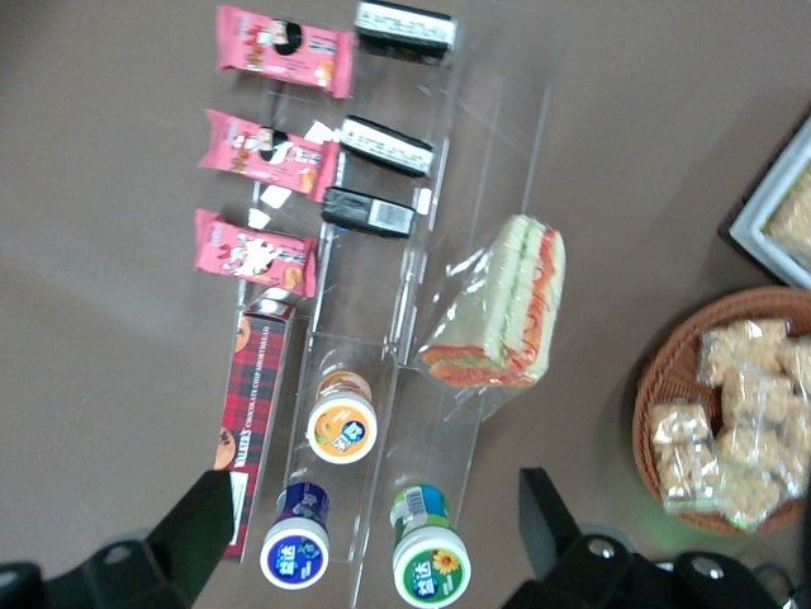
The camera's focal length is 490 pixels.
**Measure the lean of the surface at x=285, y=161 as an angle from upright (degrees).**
87°

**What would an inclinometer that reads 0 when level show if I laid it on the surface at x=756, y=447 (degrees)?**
12°

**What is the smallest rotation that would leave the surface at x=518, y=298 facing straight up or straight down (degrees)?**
48°

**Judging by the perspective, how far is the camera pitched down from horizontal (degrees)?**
80°

